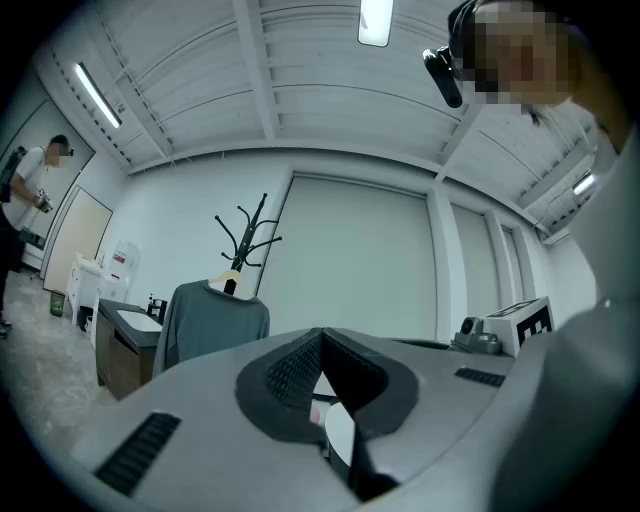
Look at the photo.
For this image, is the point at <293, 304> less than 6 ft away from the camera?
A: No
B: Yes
B
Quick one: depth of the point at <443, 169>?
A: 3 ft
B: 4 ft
B
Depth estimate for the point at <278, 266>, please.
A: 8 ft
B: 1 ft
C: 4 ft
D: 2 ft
C
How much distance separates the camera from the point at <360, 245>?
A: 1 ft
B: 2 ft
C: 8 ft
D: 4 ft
D
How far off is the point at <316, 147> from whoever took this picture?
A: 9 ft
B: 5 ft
B
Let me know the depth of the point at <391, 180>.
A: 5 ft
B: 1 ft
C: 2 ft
A
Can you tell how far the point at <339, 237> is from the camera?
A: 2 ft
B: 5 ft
B
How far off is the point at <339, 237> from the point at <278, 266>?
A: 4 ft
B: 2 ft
B
